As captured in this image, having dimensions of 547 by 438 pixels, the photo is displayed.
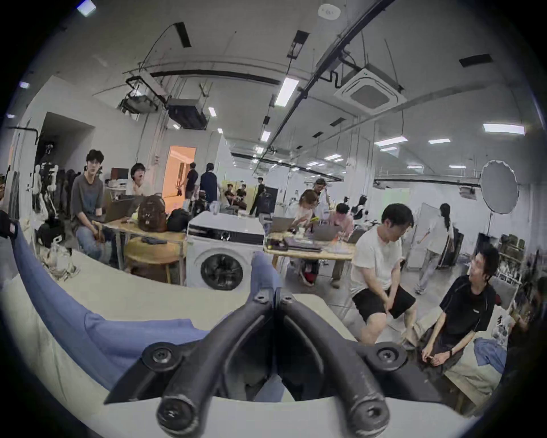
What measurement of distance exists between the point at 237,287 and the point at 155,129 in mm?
6066

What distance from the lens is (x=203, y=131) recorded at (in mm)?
5139

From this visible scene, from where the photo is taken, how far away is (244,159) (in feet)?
24.61

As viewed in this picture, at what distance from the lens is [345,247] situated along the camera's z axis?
1.65 meters

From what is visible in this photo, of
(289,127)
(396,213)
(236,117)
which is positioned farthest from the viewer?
(289,127)

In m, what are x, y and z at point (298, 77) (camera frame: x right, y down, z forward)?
(0.601, -3.402, 2.880)

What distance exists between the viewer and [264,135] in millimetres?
6125

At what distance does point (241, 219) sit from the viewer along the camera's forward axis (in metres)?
1.54

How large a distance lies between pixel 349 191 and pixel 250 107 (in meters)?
5.43

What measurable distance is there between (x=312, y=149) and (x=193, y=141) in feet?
19.72

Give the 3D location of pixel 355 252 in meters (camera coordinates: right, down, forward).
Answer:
(0.638, 0.258, 1.142)

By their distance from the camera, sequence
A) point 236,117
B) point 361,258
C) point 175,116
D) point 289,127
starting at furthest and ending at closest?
point 289,127
point 236,117
point 175,116
point 361,258

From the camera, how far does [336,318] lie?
2.432 ft

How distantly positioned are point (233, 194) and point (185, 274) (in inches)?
197.31

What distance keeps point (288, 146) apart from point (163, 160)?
19.622 ft

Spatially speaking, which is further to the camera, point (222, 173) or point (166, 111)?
point (222, 173)

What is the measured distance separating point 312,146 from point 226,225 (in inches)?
331.32

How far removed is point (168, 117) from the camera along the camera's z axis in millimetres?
4487

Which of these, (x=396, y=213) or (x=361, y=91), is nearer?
(x=396, y=213)

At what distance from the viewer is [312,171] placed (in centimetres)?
777.0

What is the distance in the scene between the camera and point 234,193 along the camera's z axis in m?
6.18

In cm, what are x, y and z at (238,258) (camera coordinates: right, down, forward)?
(-26.2, 29.5, 118.9)

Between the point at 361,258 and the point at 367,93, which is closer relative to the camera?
the point at 361,258
